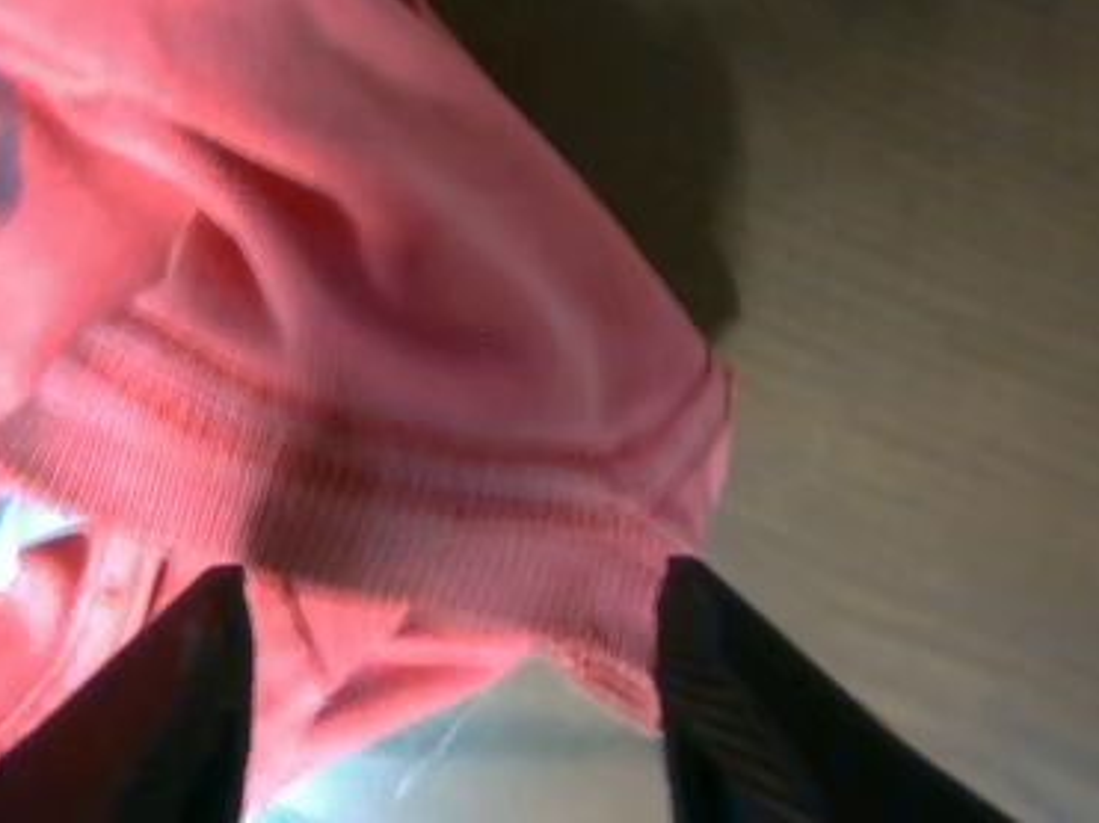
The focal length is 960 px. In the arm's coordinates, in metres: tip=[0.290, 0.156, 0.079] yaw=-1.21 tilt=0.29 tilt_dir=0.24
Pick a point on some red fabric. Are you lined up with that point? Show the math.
Red fabric: pixel (117, 241)
Where the gripper would land: (436, 478)
Error right in the picture ≈ -0.053 m
Error up in the picture ≈ 0.033 m
Picture right, in the arm's axes = (cos(yaw), sin(yaw)) = (cos(-1.21), sin(-1.21)) = (0.353, -0.936)
Picture up, in the arm's axes = (-sin(yaw), cos(yaw)) = (0.936, 0.353)
Move = error right × picture right + error up × picture up = -0.053 × (0.353, -0.936) + 0.033 × (0.936, 0.353) = (0.012, 0.061) m
Target = tip + move = (0.290, 0.156) + (0.012, 0.061) = (0.302, 0.217) m
Distance to move = √(0.012² + 0.061²) = 0.062 m
Lined up (within 0.02 m)? 0.062 ≥ 0.02, so no
